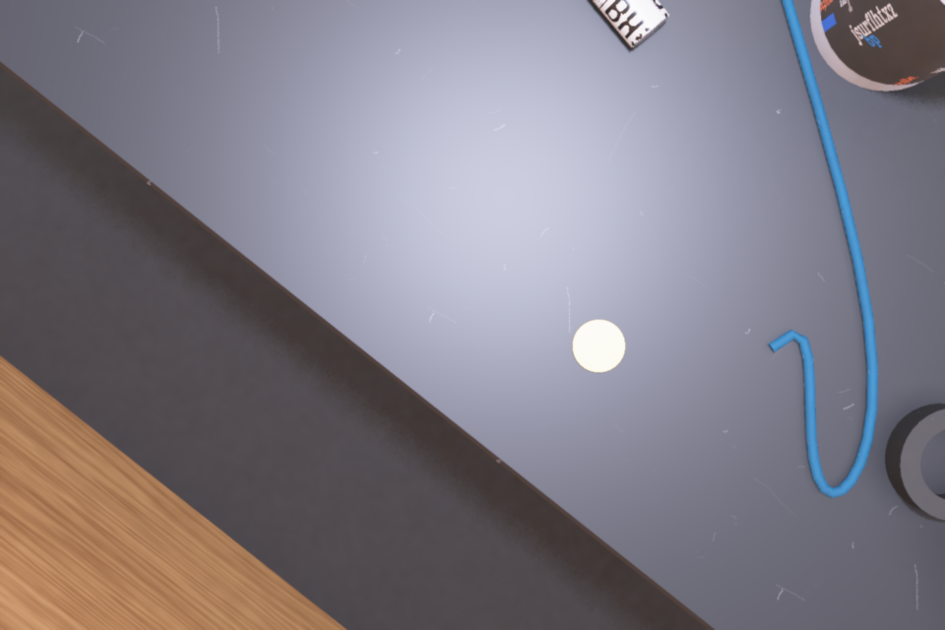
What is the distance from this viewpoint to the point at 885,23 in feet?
1.470

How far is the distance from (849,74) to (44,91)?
353 millimetres

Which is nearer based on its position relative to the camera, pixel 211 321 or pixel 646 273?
pixel 646 273

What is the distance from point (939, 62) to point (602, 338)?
0.579ft

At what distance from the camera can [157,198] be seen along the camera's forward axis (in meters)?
1.238

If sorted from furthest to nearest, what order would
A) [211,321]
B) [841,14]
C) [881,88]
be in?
1. [211,321]
2. [881,88]
3. [841,14]

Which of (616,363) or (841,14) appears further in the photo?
(616,363)

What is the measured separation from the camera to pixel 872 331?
0.521m

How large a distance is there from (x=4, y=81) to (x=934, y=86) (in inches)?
39.53

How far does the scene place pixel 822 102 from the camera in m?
0.520

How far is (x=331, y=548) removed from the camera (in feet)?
4.085

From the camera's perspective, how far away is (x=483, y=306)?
0.525 m

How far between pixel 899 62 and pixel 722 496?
19.9 centimetres

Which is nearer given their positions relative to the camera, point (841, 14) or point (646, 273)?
point (841, 14)

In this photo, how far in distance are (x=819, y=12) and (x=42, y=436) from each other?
0.863 m

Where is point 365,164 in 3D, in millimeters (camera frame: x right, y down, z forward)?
(-47, -67, 524)

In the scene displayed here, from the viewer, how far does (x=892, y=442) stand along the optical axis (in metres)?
0.521

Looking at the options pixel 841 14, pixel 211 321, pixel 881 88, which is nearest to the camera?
pixel 841 14

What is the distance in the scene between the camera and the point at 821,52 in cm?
52.2

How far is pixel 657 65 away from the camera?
0.523 meters

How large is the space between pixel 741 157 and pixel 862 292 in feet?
0.261

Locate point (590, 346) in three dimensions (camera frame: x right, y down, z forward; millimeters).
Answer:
(52, 14, 524)

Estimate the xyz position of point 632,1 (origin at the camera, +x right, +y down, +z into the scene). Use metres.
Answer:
(0.068, -0.133, 0.502)
